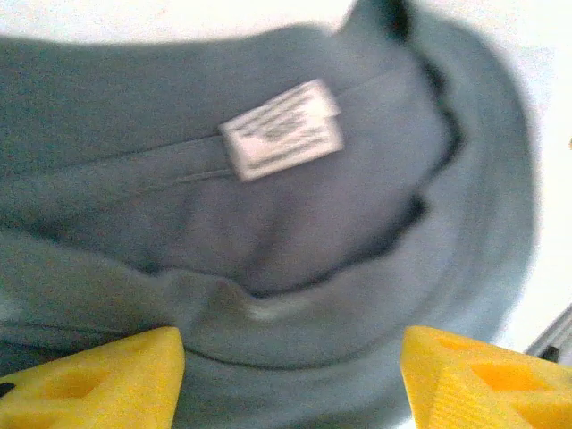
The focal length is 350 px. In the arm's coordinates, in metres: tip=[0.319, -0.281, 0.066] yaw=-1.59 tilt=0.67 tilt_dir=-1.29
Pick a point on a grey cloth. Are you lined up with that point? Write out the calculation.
Grey cloth: at (138, 256)
Spot straight below the gripper: (251, 312)
Error right in the image ≈ -0.028 m
Error up in the image ≈ 0.022 m
Image right, in the arm's axes = (cos(yaw), sin(yaw)) = (cos(-1.59), sin(-1.59)) = (-0.019, -1.000)
Image up, in the arm's axes = (-sin(yaw), cos(yaw)) = (1.000, -0.019)
Move = error right × image right + error up × image up = -0.028 × (-0.019, -1.000) + 0.022 × (1.000, -0.019) = (0.023, 0.028) m
New position = tip + move = (0.319, -0.281) + (0.023, 0.028) = (0.342, -0.253) m
Distance to move = √(0.023² + 0.028²) = 0.036 m
Lined up (within 0.02 m)? 0.036 ≥ 0.02, so no
